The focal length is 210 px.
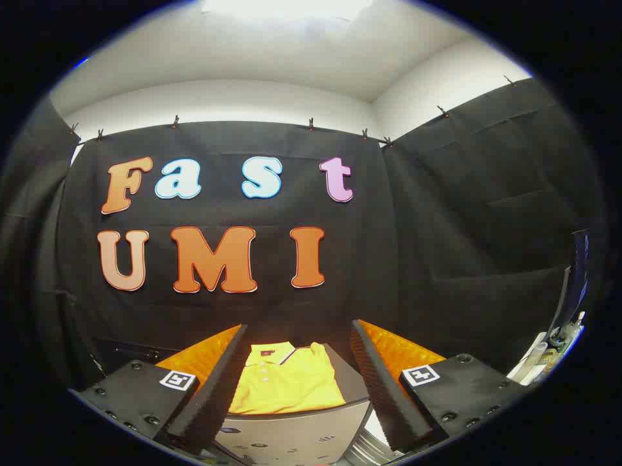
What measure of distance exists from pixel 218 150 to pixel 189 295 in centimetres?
85.0

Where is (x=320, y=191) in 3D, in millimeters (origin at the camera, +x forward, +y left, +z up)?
(1083, -51, 253)

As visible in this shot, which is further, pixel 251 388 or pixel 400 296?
pixel 400 296

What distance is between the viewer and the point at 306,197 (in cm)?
104.4

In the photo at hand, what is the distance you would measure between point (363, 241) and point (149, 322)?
122.2 centimetres

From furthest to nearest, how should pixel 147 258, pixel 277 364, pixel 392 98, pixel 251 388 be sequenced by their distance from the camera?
1. pixel 392 98
2. pixel 147 258
3. pixel 277 364
4. pixel 251 388

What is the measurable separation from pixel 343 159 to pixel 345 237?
55.3cm

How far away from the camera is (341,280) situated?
40.64 inches

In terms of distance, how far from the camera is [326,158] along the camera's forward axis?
3.789ft

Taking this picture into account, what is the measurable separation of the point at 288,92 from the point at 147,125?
4.356 ft

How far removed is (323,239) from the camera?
3.397 feet

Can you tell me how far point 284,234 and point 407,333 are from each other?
38.43 inches

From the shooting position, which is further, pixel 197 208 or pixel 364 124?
pixel 364 124

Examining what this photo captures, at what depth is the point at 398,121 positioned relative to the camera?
1.54 meters

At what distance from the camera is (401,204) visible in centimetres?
119.8

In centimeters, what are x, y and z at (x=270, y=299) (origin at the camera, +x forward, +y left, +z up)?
(89.1, 18.1, -34.9)

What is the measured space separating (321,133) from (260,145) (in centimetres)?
42.3

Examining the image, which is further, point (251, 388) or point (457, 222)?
point (457, 222)

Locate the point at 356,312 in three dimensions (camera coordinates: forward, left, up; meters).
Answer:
(1.032, -0.247, -0.488)

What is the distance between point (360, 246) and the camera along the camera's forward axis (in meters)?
1.10

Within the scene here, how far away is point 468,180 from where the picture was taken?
2.668 feet

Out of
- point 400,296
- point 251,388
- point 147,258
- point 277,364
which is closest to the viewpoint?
point 251,388

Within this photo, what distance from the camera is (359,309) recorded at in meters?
1.04
